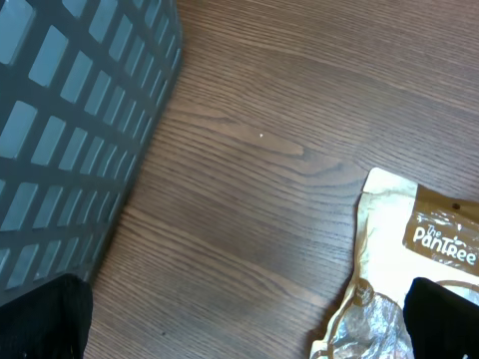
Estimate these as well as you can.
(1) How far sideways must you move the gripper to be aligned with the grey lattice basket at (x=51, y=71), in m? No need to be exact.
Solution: 0.09 m left
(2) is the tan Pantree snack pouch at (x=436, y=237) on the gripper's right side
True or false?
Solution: true
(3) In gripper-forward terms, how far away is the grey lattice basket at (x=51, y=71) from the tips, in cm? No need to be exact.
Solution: 9 cm
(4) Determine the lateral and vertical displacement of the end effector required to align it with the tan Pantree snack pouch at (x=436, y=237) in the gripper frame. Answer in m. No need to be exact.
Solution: 0.17 m right, 0.09 m down
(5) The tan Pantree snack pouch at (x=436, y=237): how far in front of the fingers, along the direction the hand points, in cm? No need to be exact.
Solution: 15 cm
